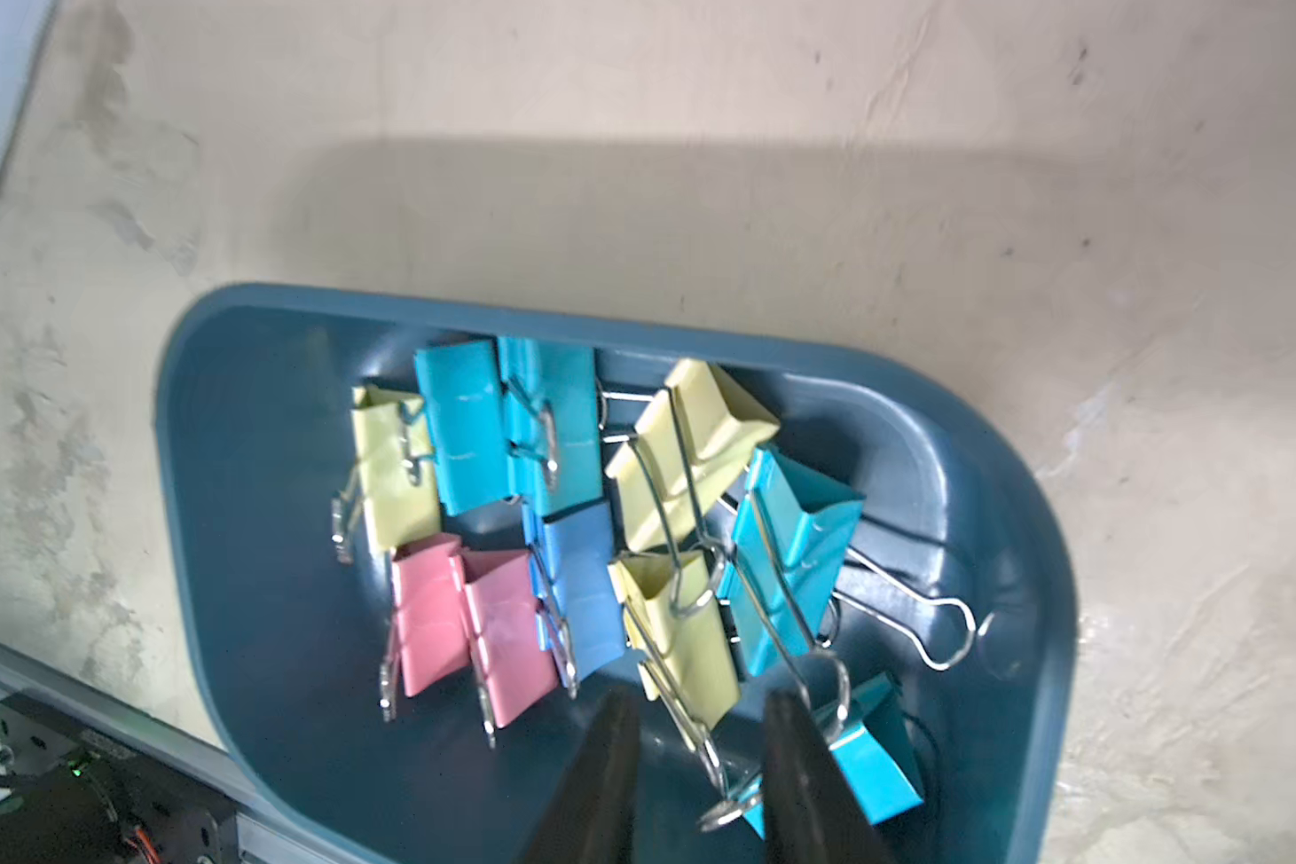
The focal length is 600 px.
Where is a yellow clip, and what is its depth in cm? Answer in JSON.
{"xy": [724, 424], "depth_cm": 17.4}
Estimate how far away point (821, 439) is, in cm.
18.0
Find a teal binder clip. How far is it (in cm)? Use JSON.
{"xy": [458, 368], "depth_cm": 19.7}
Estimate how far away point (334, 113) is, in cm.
22.0
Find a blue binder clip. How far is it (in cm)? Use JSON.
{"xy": [570, 542], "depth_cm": 19.3}
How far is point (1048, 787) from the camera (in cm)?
11.5
